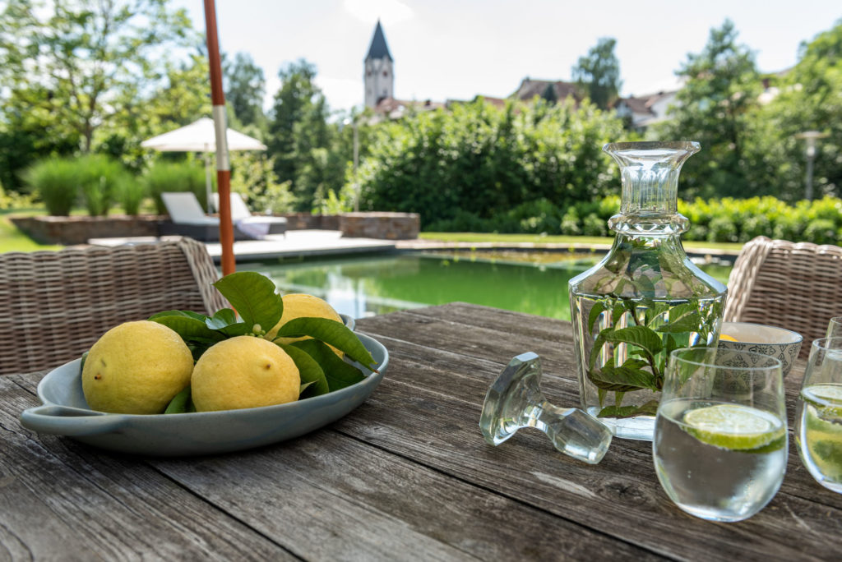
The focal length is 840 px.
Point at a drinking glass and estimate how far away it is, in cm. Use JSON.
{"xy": [722, 431], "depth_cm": 54.6}
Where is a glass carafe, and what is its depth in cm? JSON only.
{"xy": [640, 293], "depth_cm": 71.0}
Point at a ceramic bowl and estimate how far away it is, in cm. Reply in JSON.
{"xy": [191, 425], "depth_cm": 64.7}
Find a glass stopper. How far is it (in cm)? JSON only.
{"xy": [539, 414], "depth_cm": 69.0}
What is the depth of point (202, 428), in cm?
65.1
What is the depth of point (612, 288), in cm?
71.8
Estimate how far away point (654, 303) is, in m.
0.703
